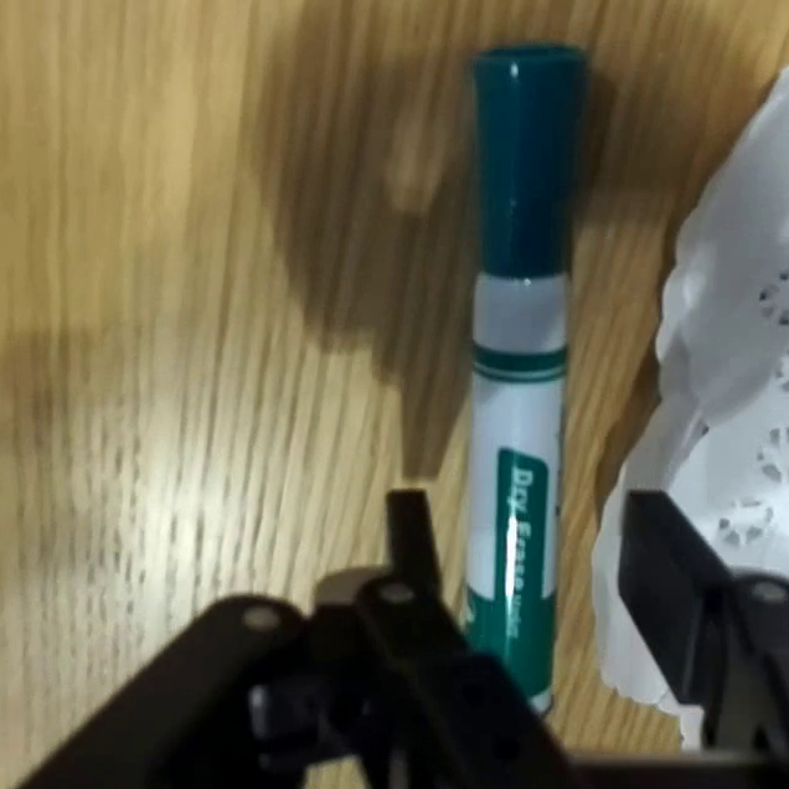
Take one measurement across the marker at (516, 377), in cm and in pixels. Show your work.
Physical size: about 1.6 cm
Endpoints: (473, 377), (565, 379)
Apparent size = sqrt((565 - 473)^2 + (379 - 377)^2) = 92 px
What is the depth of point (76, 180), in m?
0.151
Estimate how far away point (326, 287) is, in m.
0.161
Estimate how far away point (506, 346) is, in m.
0.158
